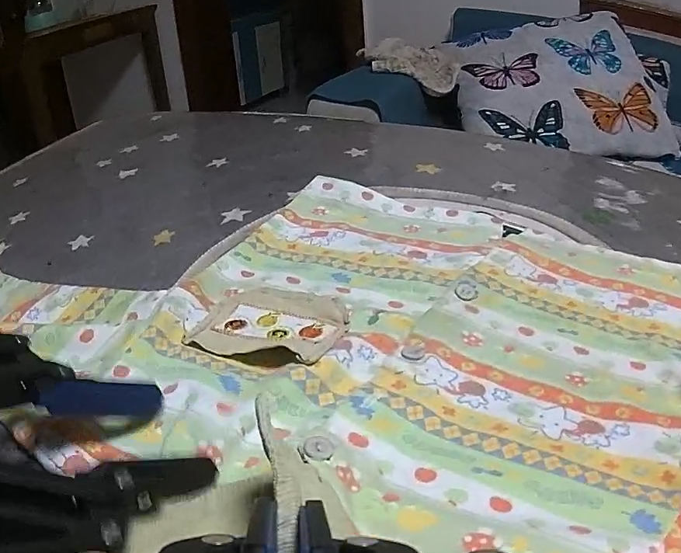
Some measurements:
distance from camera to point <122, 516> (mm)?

around 167 mm

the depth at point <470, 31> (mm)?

around 1795 mm

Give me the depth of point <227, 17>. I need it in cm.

around 255.3 cm

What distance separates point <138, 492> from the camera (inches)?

around 7.3 in

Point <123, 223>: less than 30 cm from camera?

nope

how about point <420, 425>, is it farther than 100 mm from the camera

yep

